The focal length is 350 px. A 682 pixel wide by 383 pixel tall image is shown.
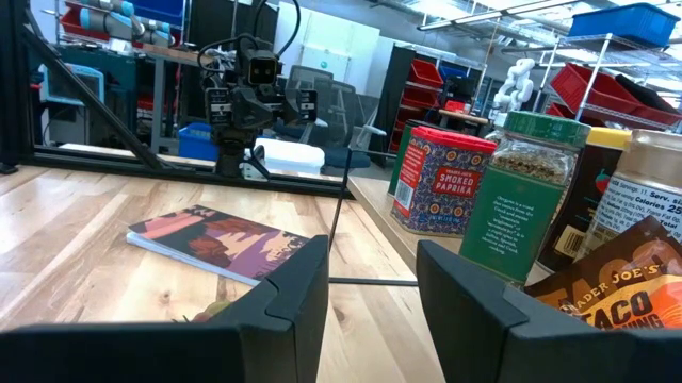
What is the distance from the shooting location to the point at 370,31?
16.000ft

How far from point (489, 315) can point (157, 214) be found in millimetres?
572

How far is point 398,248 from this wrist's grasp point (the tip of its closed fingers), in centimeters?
16.2

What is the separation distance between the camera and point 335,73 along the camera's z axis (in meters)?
4.88

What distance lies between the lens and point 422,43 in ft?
17.25

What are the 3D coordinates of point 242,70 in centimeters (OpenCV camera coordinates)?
(-17.1, -20.9, 58.4)

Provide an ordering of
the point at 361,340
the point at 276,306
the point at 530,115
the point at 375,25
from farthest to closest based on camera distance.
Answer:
the point at 375,25, the point at 361,340, the point at 530,115, the point at 276,306

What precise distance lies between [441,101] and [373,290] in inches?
175.21

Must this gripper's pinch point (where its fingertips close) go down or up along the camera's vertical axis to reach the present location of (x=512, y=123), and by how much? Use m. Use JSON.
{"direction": "up", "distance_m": 0.059}

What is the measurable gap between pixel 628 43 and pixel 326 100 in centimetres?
242.4

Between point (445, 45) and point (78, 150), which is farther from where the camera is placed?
point (445, 45)

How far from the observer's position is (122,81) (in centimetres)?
218.2

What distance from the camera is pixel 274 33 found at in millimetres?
4256

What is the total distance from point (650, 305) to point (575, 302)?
34 mm

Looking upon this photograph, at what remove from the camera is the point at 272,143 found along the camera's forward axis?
75.90 inches

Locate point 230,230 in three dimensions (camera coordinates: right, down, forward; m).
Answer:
(-0.171, 0.056, 0.523)

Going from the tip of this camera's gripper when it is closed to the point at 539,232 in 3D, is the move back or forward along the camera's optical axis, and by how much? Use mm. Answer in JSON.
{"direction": "forward", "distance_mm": 87}

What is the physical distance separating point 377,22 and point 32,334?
5.65 metres

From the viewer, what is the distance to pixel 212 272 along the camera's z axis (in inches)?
16.67

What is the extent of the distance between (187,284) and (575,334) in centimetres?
41.5

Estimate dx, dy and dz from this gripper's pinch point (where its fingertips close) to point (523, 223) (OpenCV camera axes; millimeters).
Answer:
(94, -1, 88)

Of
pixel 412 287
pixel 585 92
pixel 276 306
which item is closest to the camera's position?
pixel 276 306

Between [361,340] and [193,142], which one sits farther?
[193,142]

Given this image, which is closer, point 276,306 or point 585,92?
point 276,306

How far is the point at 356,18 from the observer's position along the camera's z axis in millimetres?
4995

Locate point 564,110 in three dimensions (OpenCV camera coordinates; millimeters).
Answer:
(1811, -685, 2796)

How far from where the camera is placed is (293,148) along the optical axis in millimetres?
1916
